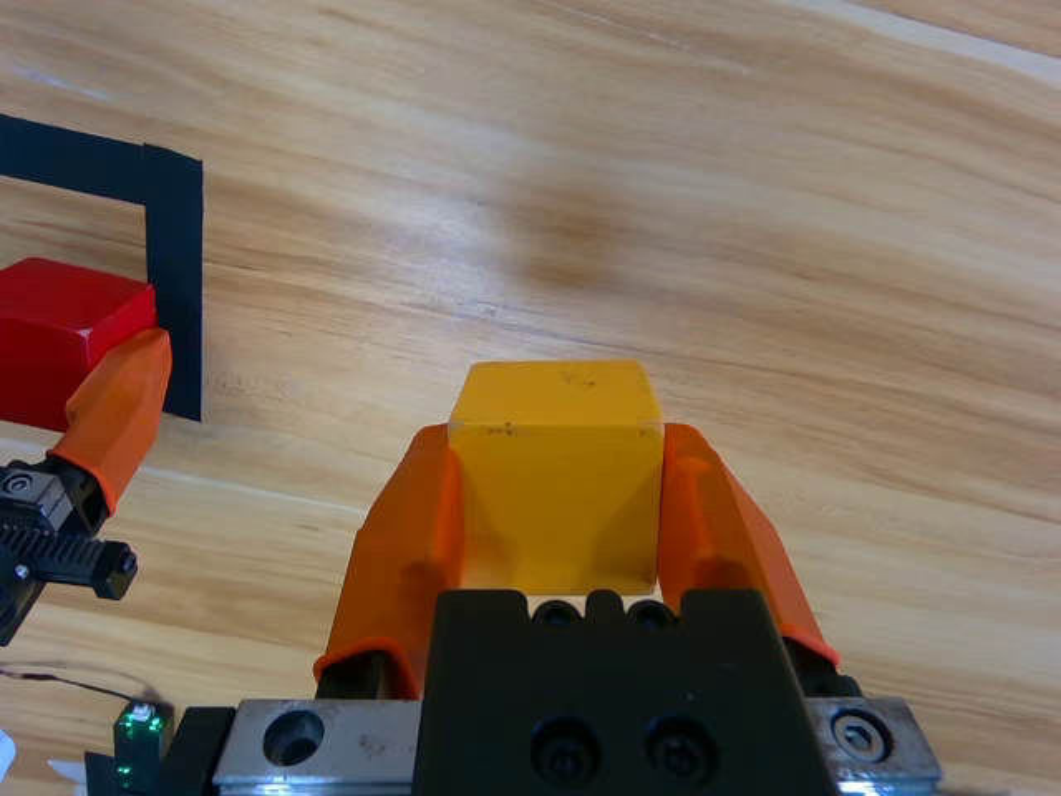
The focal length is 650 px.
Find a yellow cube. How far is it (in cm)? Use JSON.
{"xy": [554, 440], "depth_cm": 12.4}
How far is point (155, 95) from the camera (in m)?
0.208
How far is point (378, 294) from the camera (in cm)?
23.7
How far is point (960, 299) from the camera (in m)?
0.232
